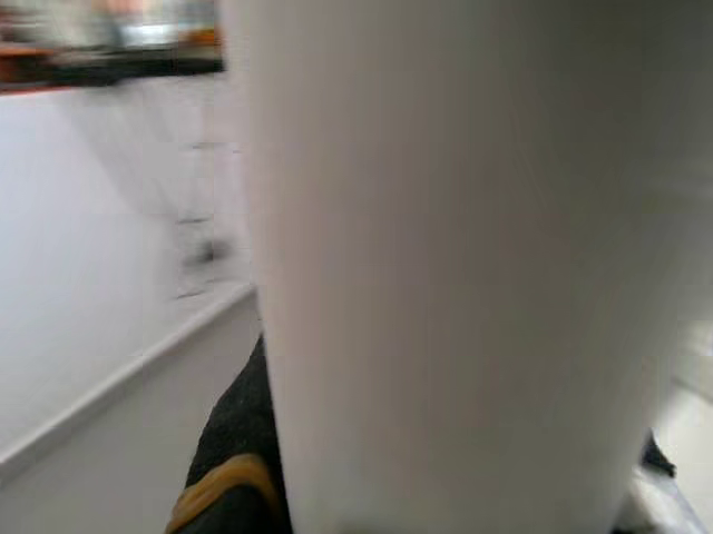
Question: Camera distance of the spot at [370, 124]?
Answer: ~47 mm.

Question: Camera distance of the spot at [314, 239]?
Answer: ~52 mm.

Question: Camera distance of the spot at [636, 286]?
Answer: ~50 mm.

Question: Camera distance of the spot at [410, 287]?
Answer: ~51 mm.

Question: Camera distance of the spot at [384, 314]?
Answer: ~52 mm.

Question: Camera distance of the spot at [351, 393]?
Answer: ~56 mm.

